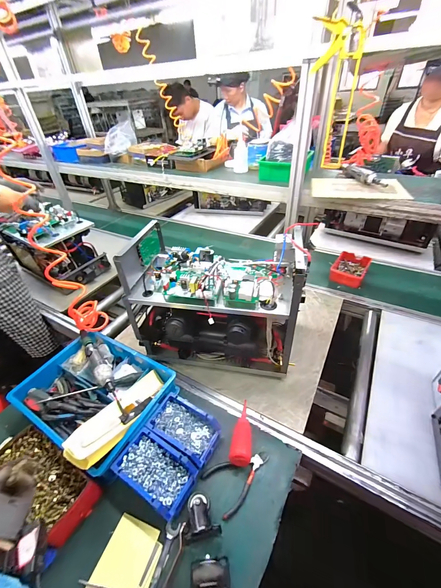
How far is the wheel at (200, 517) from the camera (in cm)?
51.4
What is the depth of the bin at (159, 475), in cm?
56.4
